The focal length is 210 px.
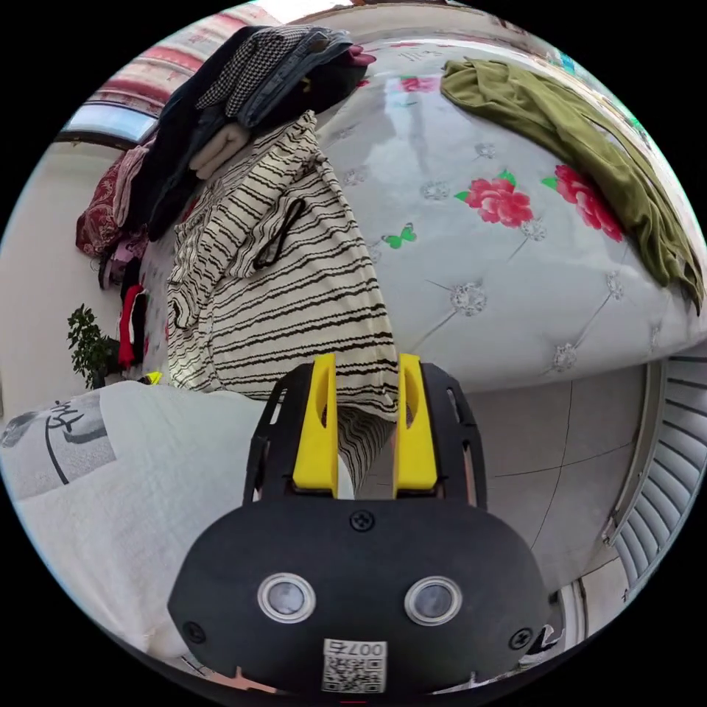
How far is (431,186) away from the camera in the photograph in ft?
0.543

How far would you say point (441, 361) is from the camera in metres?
0.171

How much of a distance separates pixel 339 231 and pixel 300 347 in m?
0.135

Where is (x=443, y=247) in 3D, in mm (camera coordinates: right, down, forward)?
(81, -105, 164)

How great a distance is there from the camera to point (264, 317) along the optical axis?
243mm

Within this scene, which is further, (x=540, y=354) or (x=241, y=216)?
(x=241, y=216)

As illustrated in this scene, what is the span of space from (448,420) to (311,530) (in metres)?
0.062

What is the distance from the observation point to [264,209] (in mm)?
240

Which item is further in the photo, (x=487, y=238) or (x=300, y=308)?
(x=300, y=308)

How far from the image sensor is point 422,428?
2.91 inches

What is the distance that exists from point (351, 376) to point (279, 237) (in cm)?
20.5

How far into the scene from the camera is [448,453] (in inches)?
2.55

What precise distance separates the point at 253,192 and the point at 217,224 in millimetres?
105

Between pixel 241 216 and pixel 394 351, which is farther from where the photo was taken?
pixel 241 216

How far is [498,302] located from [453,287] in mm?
42

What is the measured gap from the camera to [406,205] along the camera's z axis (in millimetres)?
177

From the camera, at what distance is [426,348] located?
17.3 cm

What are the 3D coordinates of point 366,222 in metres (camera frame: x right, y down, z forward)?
(0.012, -0.149, 0.194)

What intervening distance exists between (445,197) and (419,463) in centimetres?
23.3

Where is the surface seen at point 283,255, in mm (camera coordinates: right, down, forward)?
(-89, -132, 231)

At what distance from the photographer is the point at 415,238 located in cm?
17.4
